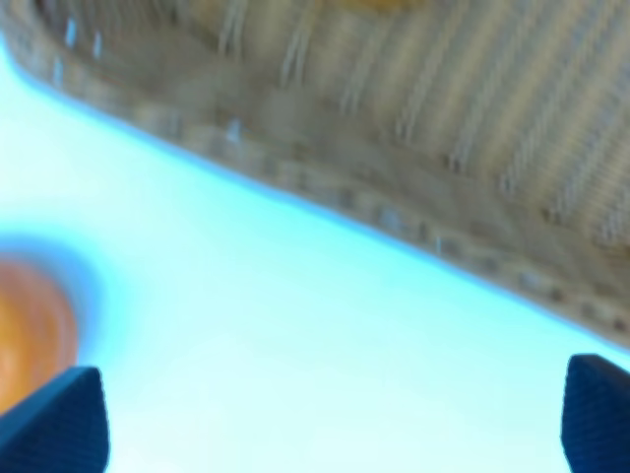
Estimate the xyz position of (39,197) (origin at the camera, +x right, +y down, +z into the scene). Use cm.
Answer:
(-10.8, -1.7, 23.7)

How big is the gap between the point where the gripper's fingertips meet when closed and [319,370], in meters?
0.15

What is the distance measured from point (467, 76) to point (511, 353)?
139 mm

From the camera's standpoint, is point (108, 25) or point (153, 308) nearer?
point (108, 25)

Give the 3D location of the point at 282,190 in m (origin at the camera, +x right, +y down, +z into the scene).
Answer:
(-0.009, -0.014, 0.170)

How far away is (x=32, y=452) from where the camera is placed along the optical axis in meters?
0.09

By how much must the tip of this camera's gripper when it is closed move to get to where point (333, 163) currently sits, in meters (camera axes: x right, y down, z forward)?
(0.002, -0.054, 0.061)

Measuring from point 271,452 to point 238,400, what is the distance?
0.099 ft

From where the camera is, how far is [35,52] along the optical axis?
0.490 feet

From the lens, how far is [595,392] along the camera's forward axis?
0.11 meters

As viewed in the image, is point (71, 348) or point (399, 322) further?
point (399, 322)

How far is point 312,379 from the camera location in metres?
0.27

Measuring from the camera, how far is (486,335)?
11.21 inches

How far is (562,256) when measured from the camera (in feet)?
0.69

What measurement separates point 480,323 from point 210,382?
0.423 ft

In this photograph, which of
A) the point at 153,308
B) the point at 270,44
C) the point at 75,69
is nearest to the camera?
the point at 75,69

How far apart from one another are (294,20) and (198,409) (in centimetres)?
16.7

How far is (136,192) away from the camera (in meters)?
0.24

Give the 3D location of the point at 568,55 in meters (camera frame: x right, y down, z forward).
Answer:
(0.096, -0.070, 0.226)

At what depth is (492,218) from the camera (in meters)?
0.21

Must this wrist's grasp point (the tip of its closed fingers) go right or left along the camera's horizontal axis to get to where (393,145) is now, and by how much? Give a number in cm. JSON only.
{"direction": "right", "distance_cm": 2.5}

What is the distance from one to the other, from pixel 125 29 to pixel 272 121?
0.05 meters

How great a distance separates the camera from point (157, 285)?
0.25 meters

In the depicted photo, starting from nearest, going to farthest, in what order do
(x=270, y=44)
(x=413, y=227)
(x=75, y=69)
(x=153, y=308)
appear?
(x=75, y=69) → (x=413, y=227) → (x=270, y=44) → (x=153, y=308)

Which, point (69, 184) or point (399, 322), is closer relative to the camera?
point (69, 184)

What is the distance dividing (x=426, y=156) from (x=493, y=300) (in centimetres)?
9.2

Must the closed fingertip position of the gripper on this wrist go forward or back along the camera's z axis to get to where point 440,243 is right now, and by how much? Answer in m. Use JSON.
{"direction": "forward", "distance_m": 0.062}
